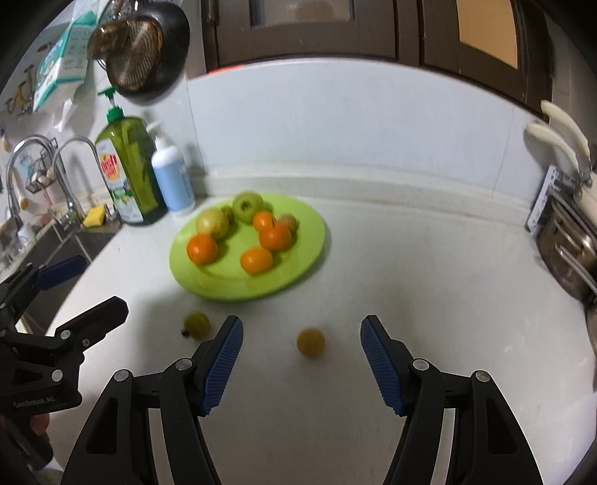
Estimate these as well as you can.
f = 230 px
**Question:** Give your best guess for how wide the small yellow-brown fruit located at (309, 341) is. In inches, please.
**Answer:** 1.0 in.

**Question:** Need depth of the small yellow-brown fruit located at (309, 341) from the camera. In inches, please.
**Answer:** 7.5 in.

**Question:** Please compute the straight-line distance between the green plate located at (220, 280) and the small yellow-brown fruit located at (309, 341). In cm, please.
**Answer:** 13.3 cm.

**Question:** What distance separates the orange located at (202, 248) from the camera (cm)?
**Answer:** 26.7 cm.

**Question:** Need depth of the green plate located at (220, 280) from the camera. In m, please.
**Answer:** 0.260 m.

